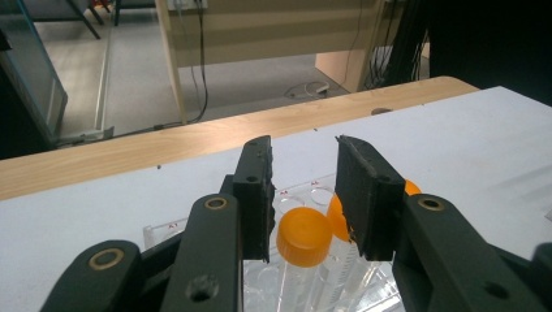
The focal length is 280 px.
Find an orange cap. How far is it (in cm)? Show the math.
Location: (303, 239)
Opposite edges: (298, 266), (309, 208)
Apparent size = √((309 − 298)² + (266 − 208)²) = 59 px
Real size ≈ 1.9 cm
Depth = focal length × real size / apparent size = 280 × 1.9 / 59 = 9.0 cm
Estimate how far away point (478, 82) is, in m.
1.152
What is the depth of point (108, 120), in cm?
160.0
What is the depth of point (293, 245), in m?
0.088
